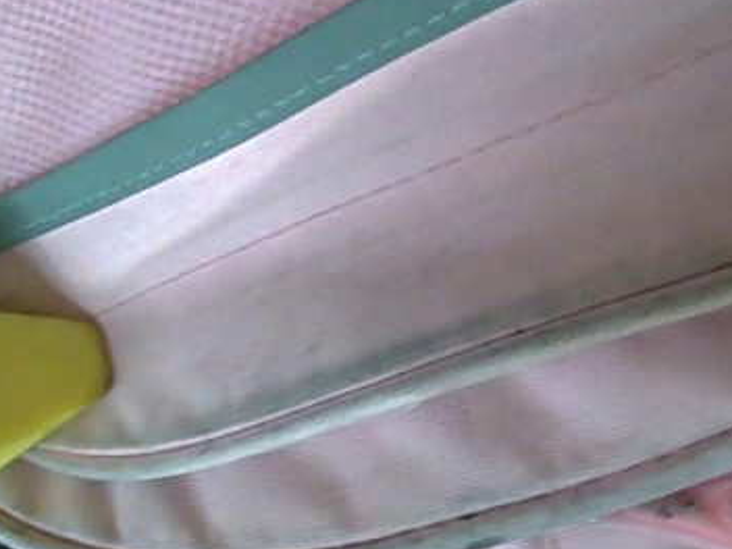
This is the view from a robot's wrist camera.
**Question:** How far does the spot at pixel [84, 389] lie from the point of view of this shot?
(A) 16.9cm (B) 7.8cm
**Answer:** A

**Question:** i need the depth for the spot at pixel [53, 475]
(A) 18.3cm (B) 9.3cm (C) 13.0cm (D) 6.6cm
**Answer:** A

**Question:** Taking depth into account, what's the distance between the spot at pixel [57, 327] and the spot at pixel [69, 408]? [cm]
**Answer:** 1.6cm

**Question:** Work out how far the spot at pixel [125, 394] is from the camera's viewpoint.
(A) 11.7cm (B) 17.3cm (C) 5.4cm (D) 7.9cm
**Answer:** B

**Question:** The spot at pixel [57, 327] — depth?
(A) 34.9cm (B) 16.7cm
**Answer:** B

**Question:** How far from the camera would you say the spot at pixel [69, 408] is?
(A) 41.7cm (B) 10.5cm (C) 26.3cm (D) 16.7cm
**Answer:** D

